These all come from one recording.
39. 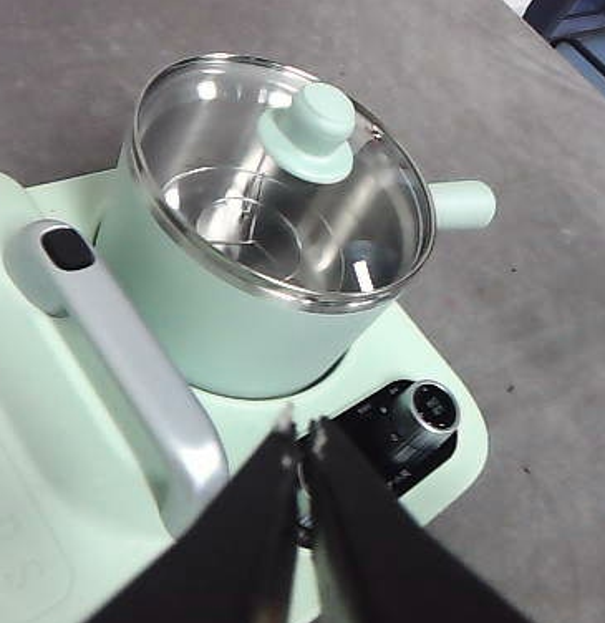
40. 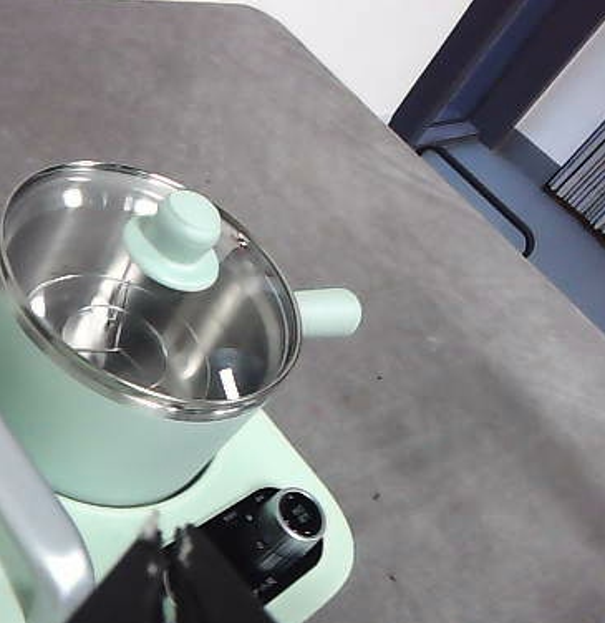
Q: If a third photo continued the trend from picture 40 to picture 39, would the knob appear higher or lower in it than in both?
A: higher
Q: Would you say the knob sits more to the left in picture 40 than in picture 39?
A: yes
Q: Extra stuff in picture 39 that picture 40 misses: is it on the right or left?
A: left
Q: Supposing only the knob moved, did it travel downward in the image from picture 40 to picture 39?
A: no
